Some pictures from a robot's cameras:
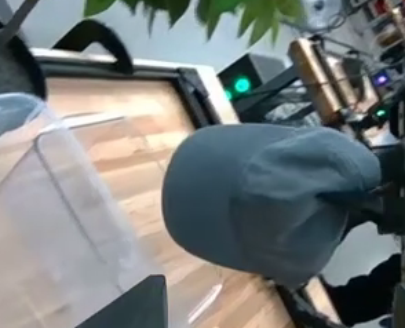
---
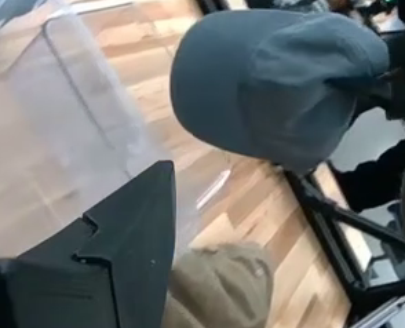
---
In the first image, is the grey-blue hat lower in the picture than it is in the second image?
Yes
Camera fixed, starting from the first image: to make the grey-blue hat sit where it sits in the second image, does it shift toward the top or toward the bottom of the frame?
Toward the top
